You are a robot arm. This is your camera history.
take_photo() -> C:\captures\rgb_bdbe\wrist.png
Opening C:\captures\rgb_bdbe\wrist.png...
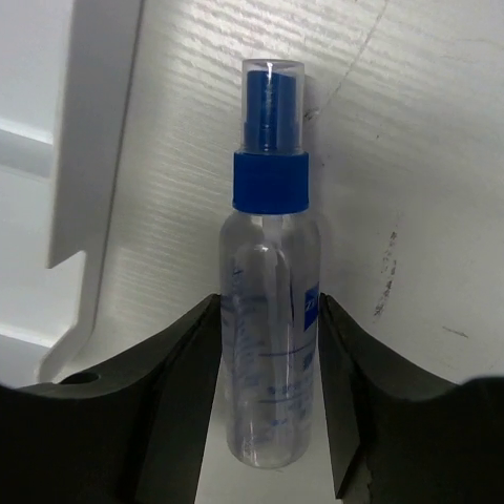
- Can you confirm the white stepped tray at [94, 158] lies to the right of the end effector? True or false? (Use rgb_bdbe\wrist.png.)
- false
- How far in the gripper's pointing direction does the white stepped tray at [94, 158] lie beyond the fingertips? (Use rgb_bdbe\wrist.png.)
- roughly 16 mm
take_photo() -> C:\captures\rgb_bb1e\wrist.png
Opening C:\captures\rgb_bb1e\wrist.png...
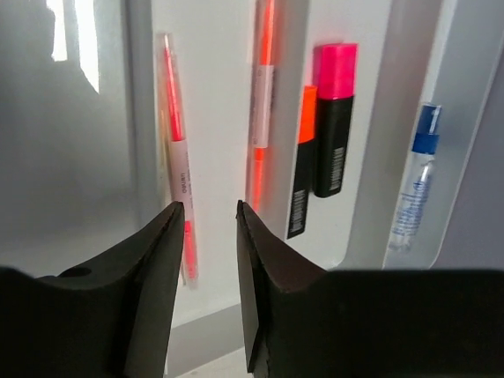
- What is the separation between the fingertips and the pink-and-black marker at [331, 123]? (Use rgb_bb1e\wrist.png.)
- roughly 117 mm
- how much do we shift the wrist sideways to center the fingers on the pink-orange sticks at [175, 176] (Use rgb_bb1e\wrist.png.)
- left 20 mm
